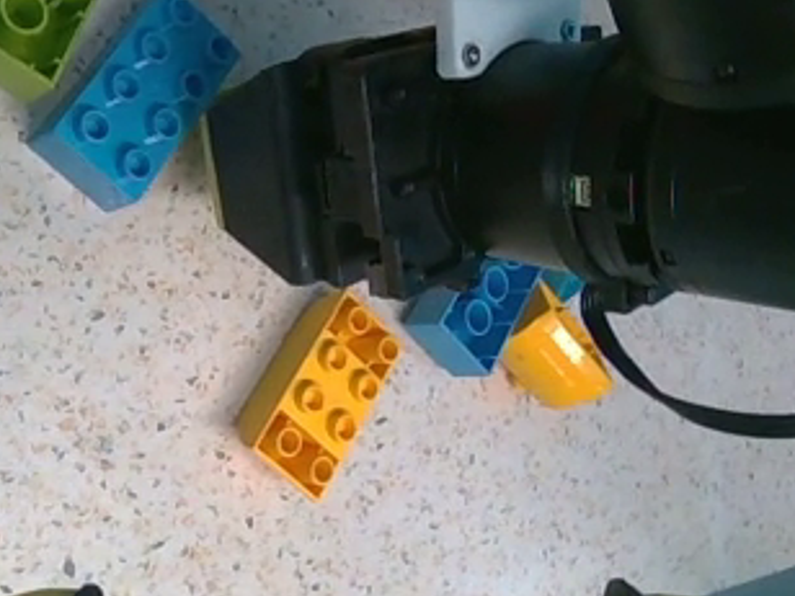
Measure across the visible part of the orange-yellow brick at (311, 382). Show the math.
Actual span ≈ 3.7 cm
Endpoints: (272, 360), (368, 416)
Span in pixels = √((368 - 272)² + (416 - 360)²) = 111 px
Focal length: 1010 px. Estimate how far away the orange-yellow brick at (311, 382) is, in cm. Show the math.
Distance = focal length × actual span / span in pixels = 1010 × 3.7 / 111 = 33.7 cm
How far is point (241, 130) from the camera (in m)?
0.275
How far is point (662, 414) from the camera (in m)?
0.472
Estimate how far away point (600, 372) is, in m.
0.386
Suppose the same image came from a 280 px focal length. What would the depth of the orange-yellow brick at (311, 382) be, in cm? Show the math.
Distance = focal length × actual span / span in pixels = 280 × 3.7 / 111 = 9.3 cm
